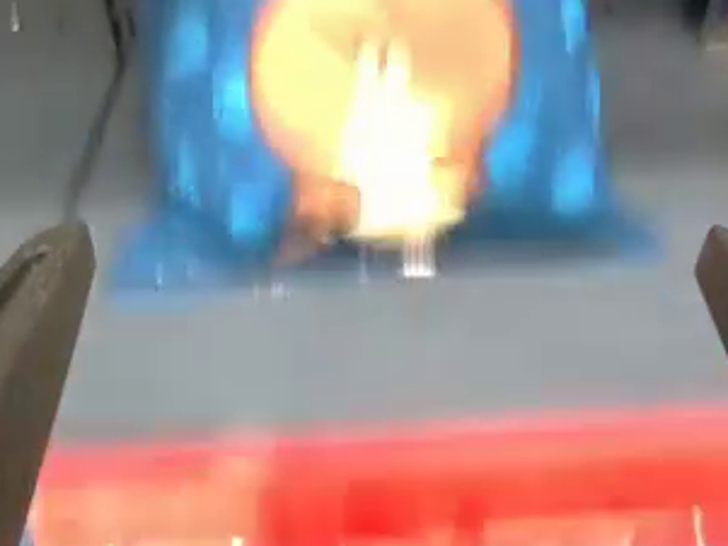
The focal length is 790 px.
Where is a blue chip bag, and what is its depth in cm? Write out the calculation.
Pixel: (373, 78)
Edges: (148, 62), (593, 62)
Span in the image = 593 - 148 = 445 px
Real span: about 15.4 cm
Depth = focal length * real span / span in the image = 790 * 15.4 / 445 = 27.3 cm
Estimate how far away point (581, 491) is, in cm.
24.6
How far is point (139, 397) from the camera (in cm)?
25.9
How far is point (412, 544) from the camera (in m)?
0.249
